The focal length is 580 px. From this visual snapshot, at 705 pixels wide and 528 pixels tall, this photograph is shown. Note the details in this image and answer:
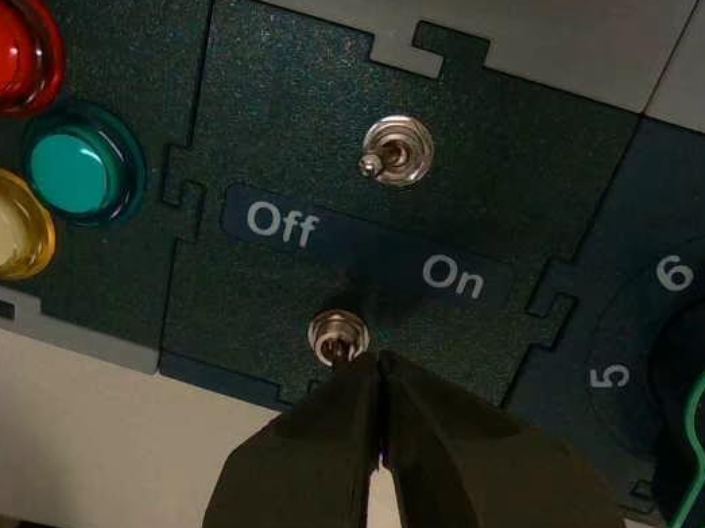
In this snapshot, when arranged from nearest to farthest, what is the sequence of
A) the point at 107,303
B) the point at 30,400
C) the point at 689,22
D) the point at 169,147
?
the point at 689,22 < the point at 169,147 < the point at 107,303 < the point at 30,400

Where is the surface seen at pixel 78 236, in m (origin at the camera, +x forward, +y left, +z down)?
(0.159, 0.077, -0.008)

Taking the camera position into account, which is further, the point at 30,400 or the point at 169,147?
the point at 30,400

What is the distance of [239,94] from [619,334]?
11.5 cm

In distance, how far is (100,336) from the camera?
6.75 inches

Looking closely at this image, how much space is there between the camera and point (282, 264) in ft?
0.51

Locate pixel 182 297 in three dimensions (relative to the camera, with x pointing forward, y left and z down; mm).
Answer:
(162, 48, 9)

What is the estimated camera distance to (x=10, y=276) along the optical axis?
165 mm

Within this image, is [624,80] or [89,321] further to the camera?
[89,321]

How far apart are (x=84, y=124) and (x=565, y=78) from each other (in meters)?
0.12

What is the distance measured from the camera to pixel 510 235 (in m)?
0.14

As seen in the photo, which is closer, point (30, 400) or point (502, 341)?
point (502, 341)

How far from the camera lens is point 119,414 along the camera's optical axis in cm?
29.5

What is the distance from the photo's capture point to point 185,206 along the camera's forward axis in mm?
152

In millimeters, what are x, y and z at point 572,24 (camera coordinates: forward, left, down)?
(125, -47, -52)

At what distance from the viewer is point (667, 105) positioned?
0.13m

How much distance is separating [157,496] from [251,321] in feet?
0.68

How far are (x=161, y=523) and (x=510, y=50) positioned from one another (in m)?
0.32

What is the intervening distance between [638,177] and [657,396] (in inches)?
2.42

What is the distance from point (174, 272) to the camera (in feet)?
0.53

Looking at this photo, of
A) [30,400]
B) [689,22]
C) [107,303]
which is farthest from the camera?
[30,400]

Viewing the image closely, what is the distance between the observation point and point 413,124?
136 millimetres

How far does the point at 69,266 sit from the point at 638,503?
0.598ft
